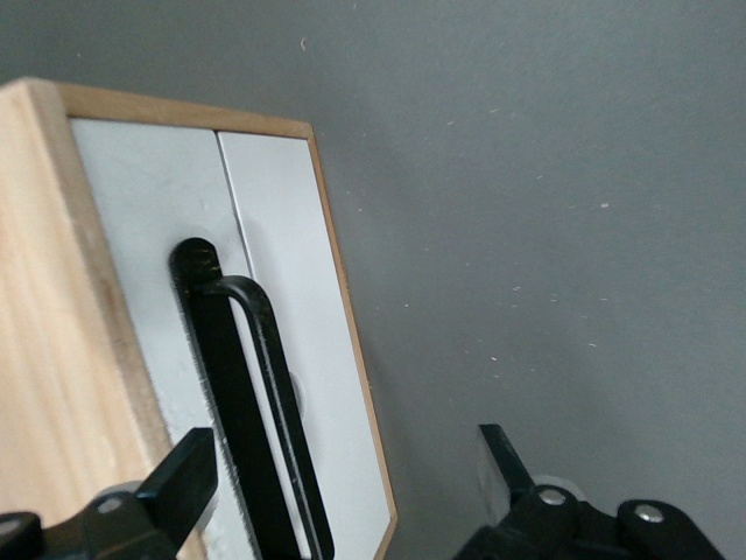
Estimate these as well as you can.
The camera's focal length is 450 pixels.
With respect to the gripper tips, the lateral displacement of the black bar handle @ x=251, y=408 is 2 in to the left.
